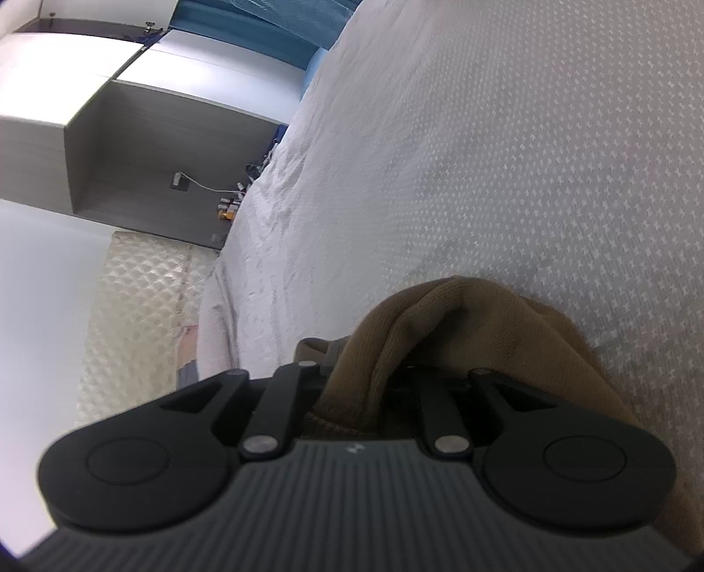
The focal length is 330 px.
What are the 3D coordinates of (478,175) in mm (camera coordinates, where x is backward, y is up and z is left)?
(-203, 67, -80)

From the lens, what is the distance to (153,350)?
3.181 feet

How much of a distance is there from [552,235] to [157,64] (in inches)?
66.55

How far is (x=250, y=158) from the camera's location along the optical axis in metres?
1.406

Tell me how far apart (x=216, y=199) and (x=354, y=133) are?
4.232 feet

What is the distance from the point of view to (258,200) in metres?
0.752

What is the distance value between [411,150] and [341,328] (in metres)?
0.199

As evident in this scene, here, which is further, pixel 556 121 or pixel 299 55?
pixel 299 55

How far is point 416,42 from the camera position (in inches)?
11.72

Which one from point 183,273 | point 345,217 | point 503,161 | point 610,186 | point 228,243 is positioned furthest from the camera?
point 183,273

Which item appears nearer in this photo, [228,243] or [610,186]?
[610,186]

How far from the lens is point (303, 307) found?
1.520 feet

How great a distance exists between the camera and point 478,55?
20.9cm

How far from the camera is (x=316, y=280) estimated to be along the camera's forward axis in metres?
0.442

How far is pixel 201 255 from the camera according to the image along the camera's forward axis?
49.31 inches

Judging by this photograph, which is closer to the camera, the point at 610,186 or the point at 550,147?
the point at 610,186

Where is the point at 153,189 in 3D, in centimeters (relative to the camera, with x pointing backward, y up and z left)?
(-130.3, 41.0, 98.1)

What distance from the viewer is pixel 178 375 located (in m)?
0.938

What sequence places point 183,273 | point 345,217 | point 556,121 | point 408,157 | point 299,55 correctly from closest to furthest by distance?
1. point 556,121
2. point 408,157
3. point 345,217
4. point 183,273
5. point 299,55

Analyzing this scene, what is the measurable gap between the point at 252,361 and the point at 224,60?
156.3 cm

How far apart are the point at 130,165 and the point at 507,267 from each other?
1.710 m

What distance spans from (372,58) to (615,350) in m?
0.458

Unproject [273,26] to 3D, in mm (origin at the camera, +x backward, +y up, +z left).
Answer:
(-1449, 1439, 496)
